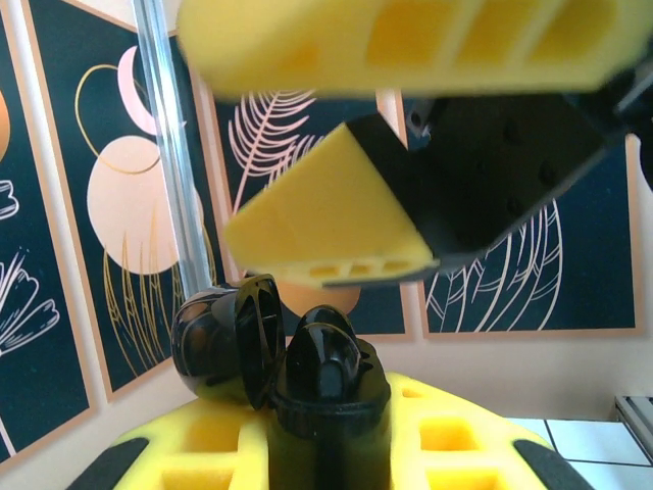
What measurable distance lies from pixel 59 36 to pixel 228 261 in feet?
1.500

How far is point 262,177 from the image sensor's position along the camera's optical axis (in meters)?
0.763

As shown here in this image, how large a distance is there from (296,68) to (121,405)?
73.0 centimetres

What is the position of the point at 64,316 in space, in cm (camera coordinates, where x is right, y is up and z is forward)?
(-37.0, -9.9, 57.0)

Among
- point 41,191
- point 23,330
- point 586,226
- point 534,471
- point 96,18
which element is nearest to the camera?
point 534,471

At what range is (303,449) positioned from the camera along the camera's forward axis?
6.2 cm

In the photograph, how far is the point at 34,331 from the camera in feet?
1.734

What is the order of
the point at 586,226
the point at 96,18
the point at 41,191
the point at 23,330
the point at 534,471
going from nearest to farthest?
the point at 534,471 → the point at 23,330 → the point at 41,191 → the point at 586,226 → the point at 96,18

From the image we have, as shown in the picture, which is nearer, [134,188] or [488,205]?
[488,205]

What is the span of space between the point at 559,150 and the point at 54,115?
68.4 cm

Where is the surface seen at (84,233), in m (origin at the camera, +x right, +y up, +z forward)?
(-0.368, 0.021, 0.612)

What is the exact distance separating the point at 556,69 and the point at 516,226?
0.069 meters

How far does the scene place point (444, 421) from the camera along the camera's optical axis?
71 mm

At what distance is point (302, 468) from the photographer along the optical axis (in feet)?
0.204

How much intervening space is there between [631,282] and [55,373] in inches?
33.06

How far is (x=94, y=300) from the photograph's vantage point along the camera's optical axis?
0.619 meters

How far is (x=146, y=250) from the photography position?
2.391 ft

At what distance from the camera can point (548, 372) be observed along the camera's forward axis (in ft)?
2.147

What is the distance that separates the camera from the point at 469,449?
2.64 inches

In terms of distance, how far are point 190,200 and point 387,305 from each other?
1.434 ft

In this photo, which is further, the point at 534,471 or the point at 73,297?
the point at 73,297

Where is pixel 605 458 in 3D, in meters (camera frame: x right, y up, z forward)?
(0.351, -0.264, 0.500)

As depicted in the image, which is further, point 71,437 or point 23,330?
point 71,437
